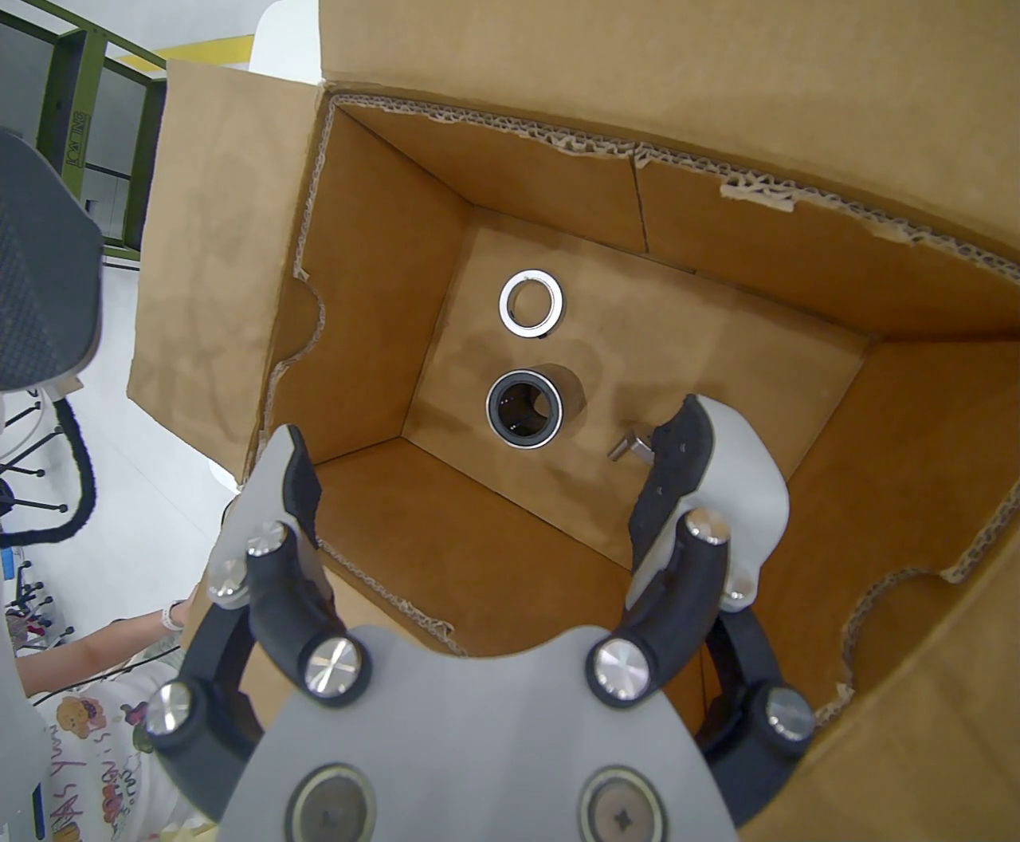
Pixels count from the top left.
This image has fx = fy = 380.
width of the black bore:
49 millimeters
depth reading for the black bore:
272 millimeters
